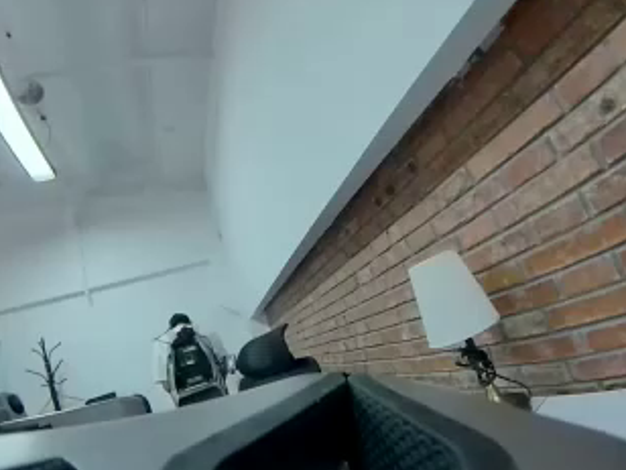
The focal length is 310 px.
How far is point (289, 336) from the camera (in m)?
2.34
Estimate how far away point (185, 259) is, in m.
3.03
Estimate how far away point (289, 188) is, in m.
1.20
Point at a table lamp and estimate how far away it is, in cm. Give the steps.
Pixel: (456, 312)
Endpoints: (428, 338), (499, 318)
Size in the image = √((499 − 428)² + (338 − 318)²) = 74 px
Physical size ≈ 14.6 cm
Distance = focal length × physical size / size in the image = 310 × 14.6 / 74 = 61.2 cm
